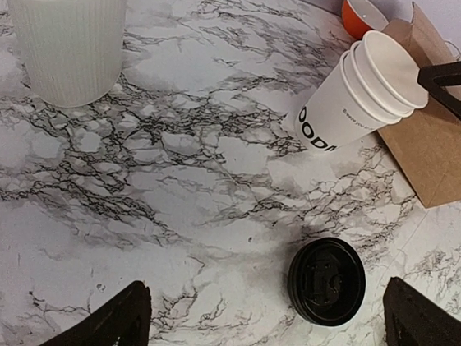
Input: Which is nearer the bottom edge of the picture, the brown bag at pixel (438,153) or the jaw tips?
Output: The jaw tips are closer to the bottom edge than the brown bag at pixel (438,153).
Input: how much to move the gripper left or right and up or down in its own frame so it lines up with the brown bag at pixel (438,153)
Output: It's 24.0 cm to the right and 5.0 cm down.
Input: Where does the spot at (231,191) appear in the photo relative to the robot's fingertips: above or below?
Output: The spot at (231,191) appears above the robot's fingertips in the photo.
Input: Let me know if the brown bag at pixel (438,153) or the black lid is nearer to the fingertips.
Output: I'd say the black lid.
